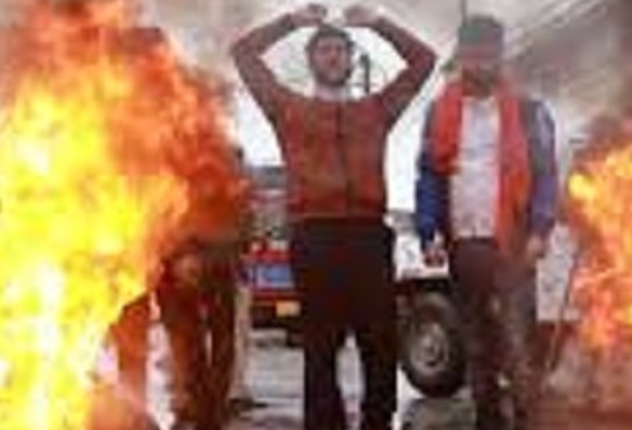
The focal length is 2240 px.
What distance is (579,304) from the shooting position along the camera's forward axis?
14.2 metres

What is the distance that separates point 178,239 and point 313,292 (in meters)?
0.63

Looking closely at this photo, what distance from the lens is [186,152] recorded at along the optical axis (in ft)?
27.0

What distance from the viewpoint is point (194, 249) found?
10.4 m

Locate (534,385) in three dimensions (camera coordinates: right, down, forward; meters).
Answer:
(1.01, 0.79, 10.38)

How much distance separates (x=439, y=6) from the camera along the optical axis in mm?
14315

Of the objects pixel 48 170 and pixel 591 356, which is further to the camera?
pixel 591 356

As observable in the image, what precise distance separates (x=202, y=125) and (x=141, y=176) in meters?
1.77

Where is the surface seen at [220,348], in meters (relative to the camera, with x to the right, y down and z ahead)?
(-0.47, 0.65, 10.91)

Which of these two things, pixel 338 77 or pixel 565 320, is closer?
pixel 338 77

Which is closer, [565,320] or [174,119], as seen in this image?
[174,119]

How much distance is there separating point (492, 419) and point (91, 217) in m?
3.76

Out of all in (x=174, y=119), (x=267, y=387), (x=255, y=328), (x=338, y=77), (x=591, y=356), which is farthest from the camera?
(x=255, y=328)

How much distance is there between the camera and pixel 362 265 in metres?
9.82

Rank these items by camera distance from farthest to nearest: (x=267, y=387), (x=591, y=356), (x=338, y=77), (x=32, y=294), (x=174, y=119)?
1. (x=267, y=387)
2. (x=591, y=356)
3. (x=338, y=77)
4. (x=174, y=119)
5. (x=32, y=294)

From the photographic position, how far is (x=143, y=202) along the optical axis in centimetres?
692

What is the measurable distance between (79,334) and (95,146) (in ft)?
1.98

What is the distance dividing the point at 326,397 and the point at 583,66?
907cm

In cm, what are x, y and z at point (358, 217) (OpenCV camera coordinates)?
(19, 1, 981)

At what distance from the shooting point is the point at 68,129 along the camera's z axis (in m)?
6.90

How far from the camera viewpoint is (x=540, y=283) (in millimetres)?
14678

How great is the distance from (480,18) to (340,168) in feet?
3.13

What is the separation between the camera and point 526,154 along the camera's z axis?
33.4 ft
